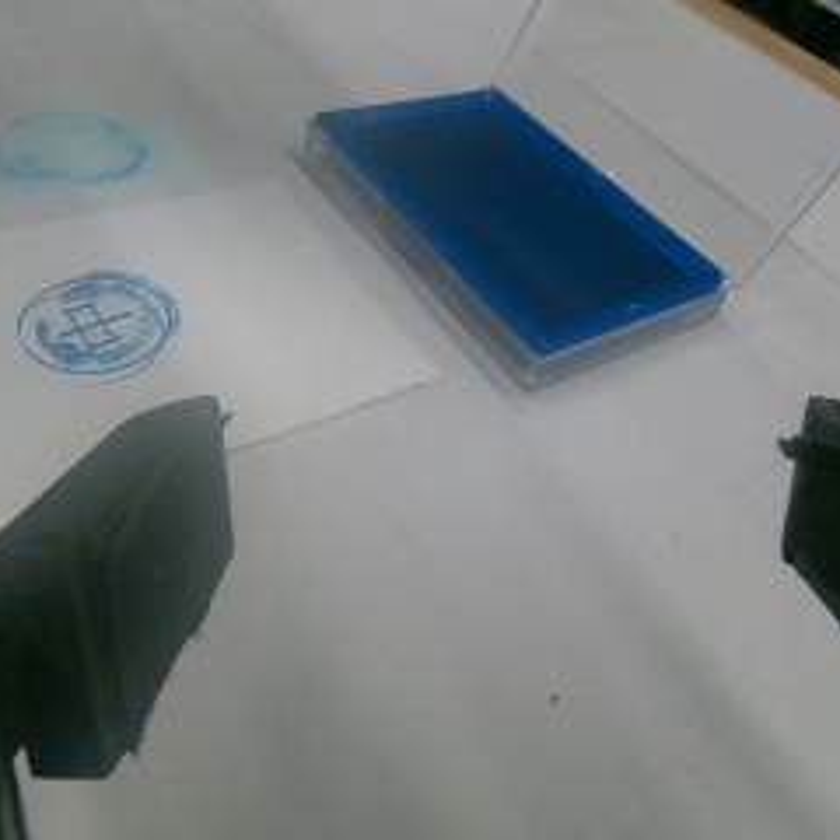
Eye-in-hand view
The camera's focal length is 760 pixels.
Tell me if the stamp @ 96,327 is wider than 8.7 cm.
nope
